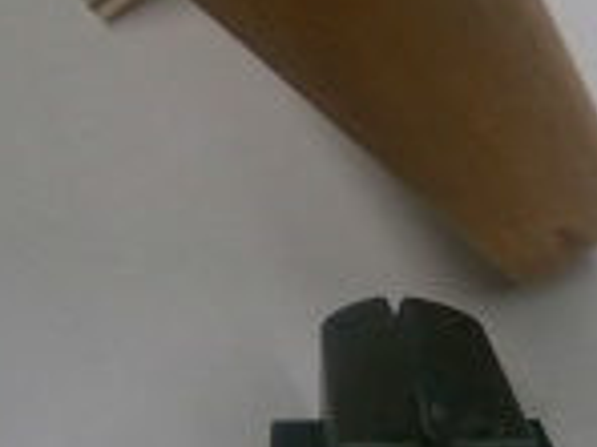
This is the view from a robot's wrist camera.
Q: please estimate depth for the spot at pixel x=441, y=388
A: 8 centimeters
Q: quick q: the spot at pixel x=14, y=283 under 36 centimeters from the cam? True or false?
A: true
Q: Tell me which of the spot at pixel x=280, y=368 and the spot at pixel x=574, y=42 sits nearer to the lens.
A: the spot at pixel x=280, y=368
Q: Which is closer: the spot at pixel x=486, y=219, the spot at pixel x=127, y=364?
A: the spot at pixel x=486, y=219
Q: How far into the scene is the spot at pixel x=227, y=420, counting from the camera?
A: 13 centimeters
